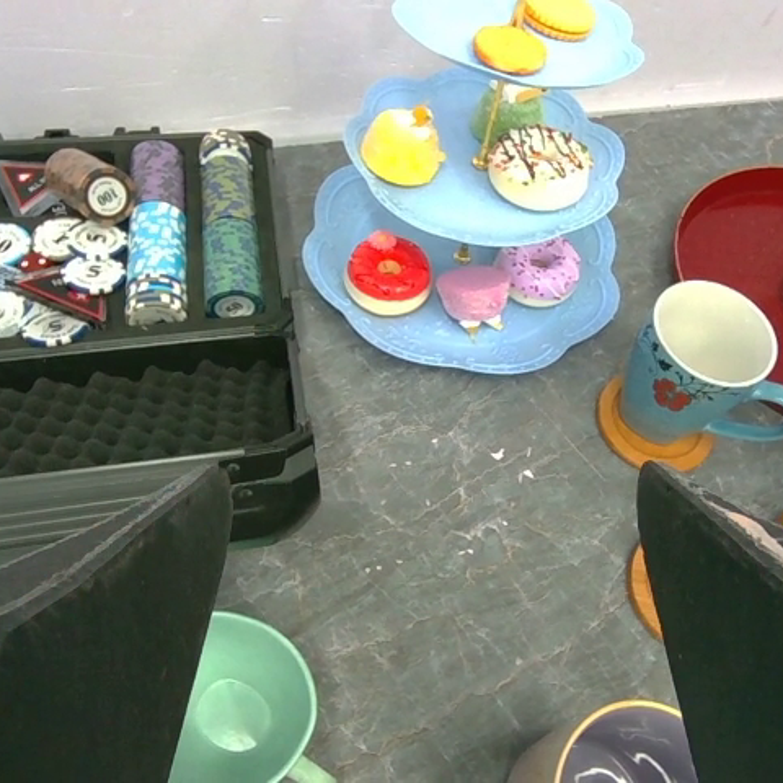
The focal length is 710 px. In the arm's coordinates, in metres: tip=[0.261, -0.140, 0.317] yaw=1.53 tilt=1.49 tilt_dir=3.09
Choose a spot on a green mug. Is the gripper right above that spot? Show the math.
Green mug: pixel (253, 700)
Going straight down, the gripper lands at: (375, 729)
Offset right in the image ≈ -0.069 m
Offset up in the image ≈ 0.011 m
Image right, in the arm's axes = (cos(yaw), sin(yaw)) = (cos(1.53), sin(1.53)) = (0.041, 0.999)
Image up, in the arm's axes = (-sin(yaw), cos(yaw)) = (-0.999, 0.041)
Move = offset right × image right + offset up × image up = -0.069 × (0.041, 0.999) + 0.011 × (-0.999, 0.041) = (-0.014, -0.068) m
Target = tip + move = (0.261, -0.140) + (-0.014, -0.068) = (0.247, -0.208) m
Distance to move = √((-0.014)² + (-0.068)²) = 0.069 m
Lined up (within 0.02 m)? 0.069 ≥ 0.02, so no
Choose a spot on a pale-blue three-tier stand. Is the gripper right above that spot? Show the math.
Pale-blue three-tier stand: pixel (451, 216)
Going straight down, the gripper lands at: (375, 729)
Offset right in the image ≈ 0.032 m
Offset up in the image ≈ 0.297 m
Image right, in the arm's axes = (cos(yaw), sin(yaw)) = (cos(1.53), sin(1.53)) = (0.041, 0.999)
Image up, in the arm's axes = (-sin(yaw), cos(yaw)) = (-0.999, 0.041)
Move = offset right × image right + offset up × image up = 0.032 × (0.041, 0.999) + 0.297 × (-0.999, 0.041) = (-0.295, 0.044) m
Target = tip + move = (0.261, -0.140) + (-0.295, 0.044) = (-0.034, -0.096) m
Distance to move = √((-0.295)² + 0.044²) = 0.298 m
Lined up (within 0.02 m)? 0.298 ≥ 0.02, so no
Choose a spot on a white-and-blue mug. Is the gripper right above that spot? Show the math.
White-and-blue mug: pixel (705, 349)
Going straight down, the gripper lands at: (375, 729)
Offset right in the image ≈ 0.207 m
Offset up in the image ≈ 0.223 m
Image right, in the arm's axes = (cos(yaw), sin(yaw)) = (cos(1.53), sin(1.53)) = (0.041, 0.999)
Image up, in the arm's axes = (-sin(yaw), cos(yaw)) = (-0.999, 0.041)
Move = offset right × image right + offset up × image up = 0.207 × (0.041, 0.999) + 0.223 × (-0.999, 0.041) = (-0.214, 0.216) m
Target = tip + move = (0.261, -0.140) + (-0.214, 0.216) = (0.047, 0.076) m
Distance to move = √((-0.214)² + 0.216²) = 0.304 m
Lined up (within 0.02 m)? 0.304 ≥ 0.02, so no
